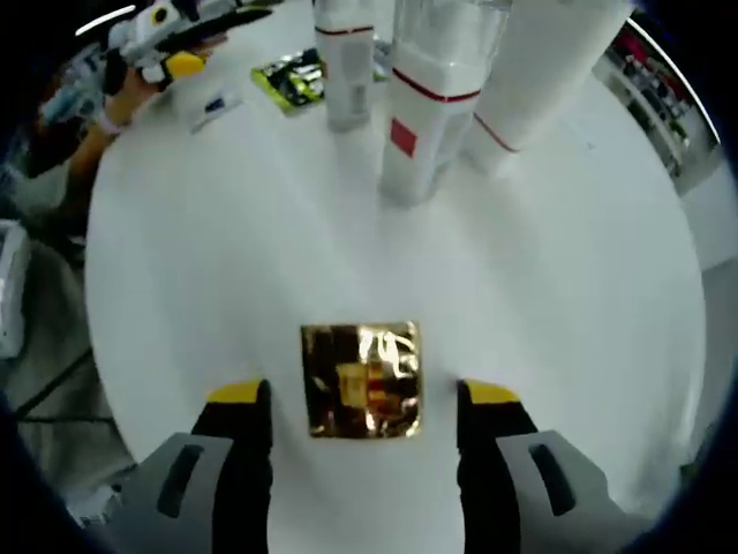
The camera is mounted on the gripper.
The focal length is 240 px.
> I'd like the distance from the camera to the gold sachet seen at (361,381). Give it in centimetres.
12.2
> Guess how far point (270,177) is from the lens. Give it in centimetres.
14.8
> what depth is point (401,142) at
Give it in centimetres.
9.8
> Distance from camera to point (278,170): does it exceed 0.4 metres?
Nope
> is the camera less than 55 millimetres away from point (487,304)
Nope
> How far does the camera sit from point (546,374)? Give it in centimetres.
12.1
